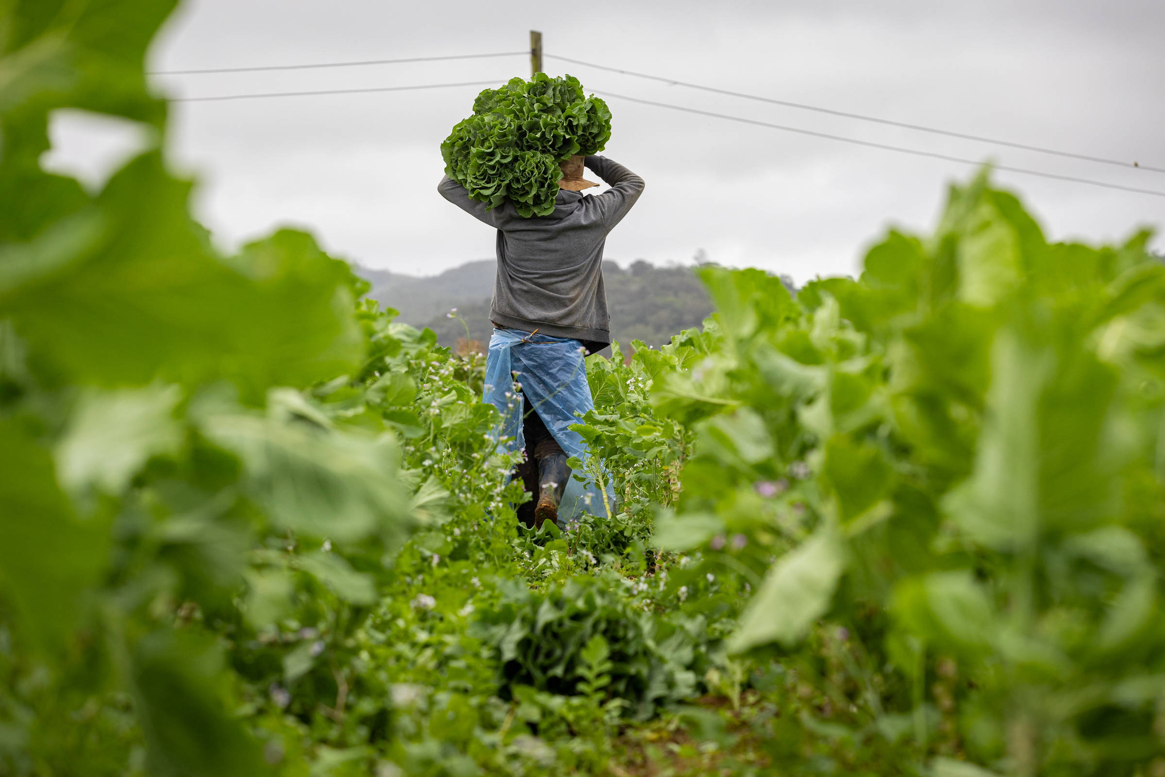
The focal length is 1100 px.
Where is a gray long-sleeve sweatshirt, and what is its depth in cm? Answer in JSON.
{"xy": [555, 256], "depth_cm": 470.1}
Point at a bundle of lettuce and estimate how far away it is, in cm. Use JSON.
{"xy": [524, 141], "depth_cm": 458.0}
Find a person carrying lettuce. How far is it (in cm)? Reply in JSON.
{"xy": [550, 325], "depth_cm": 472.3}
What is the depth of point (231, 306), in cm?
183.1
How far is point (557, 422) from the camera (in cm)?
470.1
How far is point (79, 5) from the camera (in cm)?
188.0
